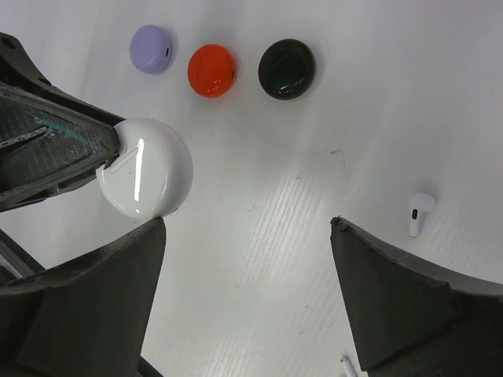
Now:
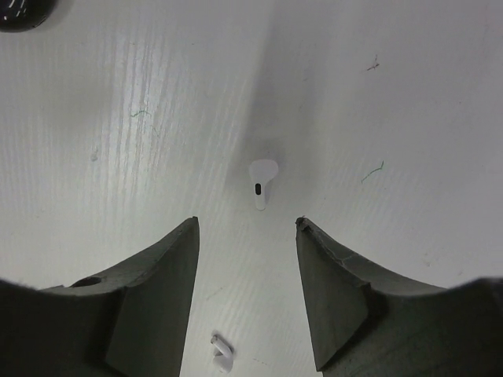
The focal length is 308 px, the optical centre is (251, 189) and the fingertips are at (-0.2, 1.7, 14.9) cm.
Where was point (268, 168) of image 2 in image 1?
[426, 201]
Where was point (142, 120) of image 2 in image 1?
[337, 156]
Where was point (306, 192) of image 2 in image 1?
[459, 229]
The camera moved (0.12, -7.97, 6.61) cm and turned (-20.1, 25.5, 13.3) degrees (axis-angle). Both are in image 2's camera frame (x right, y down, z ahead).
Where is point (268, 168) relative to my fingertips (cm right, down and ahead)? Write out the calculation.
Match in image 1: (426, 201)
Lens distortion: small
Corrected for the turn = (426, 201) rotated by (20.1, -25.5, -13.3) degrees = (265, 71)
Disparity in y = 71 - 168 = -97 px
Pixels from centre = 71 - 189 = -118 px
Depth = (focal length · move down - pixels from centre · move ahead) / disparity = (308 · (-7.97) - (-118) · 6.61) / (-97) = (-2454.76 - (-779.98)) / (-97) = -1674.78 / (-97) = 17.3 cm
Right of the camera = (x - centre x) · depth / focal length = (268 - 251) · 17.3 / 308 = 1.0 cm
Down from the camera = (y - centre y) · depth / focal length = (168 - 189) · 17.3 / 308 = -1.2 cm
From the fingertips = (right, down, depth) - fingertips = (1.0, -1.2, 17.3) - (-0.2, 1.7, 14.9) = (1.2, -2.9, 2.4) cm
Would the fingertips close on that exact spot? no
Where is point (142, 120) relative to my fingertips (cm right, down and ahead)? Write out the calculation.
Match in image 1: (337, 156)
Lens distortion: small
Corrected for the turn = (337, 156) rotated by (20.1, -25.5, -13.3) degrees = (174, 33)
Disparity in y = 33 - 120 = -87 px
Pixels from centre = 33 - 189 = -156 px
Depth = (focal length · move down - pixels from centre · move ahead) / disparity = (308 · (-7.97) - (-156) · 6.61) / (-87) = (-2454.76 - (-1031.16)) / (-87) = -1423.6 / (-87) = 16.4 cm
Right of the camera = (x - centre x) · depth / focal length = (142 - 251) · 16.4 / 308 = -5.8 cm
Down from the camera = (y - centre y) · depth / focal length = (120 - 189) · 16.4 / 308 = -3.7 cm
From the fingertips = (right, down, depth) - fingertips = (-5.8, -3.7, 16.4) - (-0.2, 1.7, 14.9) = (-5.6, -5.4, 1.5) cm
Would the fingertips close on that exact spot? no
